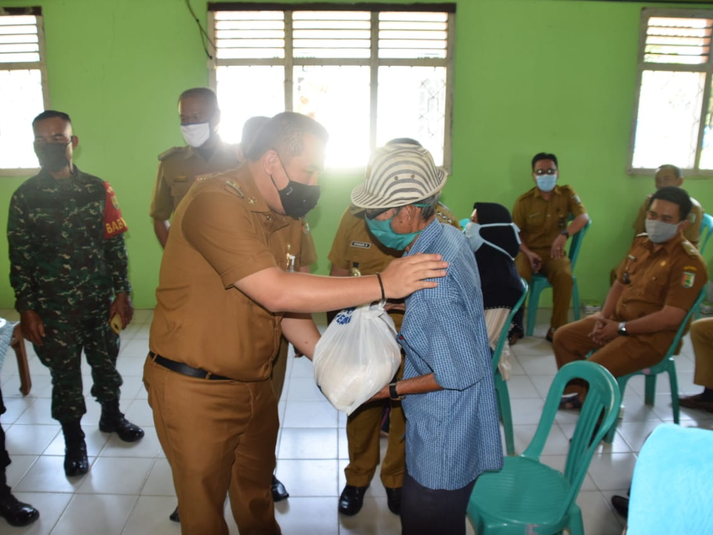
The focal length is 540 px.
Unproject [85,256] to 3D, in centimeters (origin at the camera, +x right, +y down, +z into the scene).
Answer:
(-133, -6, 264)

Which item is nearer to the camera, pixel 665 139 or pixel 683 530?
pixel 683 530

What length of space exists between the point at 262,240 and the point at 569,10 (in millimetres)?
4575

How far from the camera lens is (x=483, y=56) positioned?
4.95 metres

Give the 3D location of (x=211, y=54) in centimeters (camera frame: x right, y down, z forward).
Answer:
(-129, -189, 480)

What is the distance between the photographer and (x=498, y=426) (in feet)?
5.19

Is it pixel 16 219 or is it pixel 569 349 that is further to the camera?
pixel 569 349

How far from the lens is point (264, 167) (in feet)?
5.25

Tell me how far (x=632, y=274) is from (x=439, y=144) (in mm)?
2410

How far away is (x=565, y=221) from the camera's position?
190 inches

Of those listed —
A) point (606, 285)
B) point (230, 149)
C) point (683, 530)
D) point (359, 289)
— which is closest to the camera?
point (683, 530)

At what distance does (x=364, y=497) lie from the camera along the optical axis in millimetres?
2554

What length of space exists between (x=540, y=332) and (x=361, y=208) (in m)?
3.70

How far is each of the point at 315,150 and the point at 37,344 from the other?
1.86 m

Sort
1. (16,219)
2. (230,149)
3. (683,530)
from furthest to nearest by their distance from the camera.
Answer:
(230,149)
(16,219)
(683,530)

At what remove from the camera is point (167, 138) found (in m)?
4.95

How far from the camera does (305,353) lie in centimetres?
195

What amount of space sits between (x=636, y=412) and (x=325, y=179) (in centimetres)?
312

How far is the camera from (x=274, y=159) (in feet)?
5.21

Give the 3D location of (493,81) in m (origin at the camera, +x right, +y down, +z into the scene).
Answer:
(1.26, -1.71, 5.01)

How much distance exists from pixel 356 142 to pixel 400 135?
0.41 metres

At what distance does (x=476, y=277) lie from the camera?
1570 mm

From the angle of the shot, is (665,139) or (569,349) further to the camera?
(665,139)
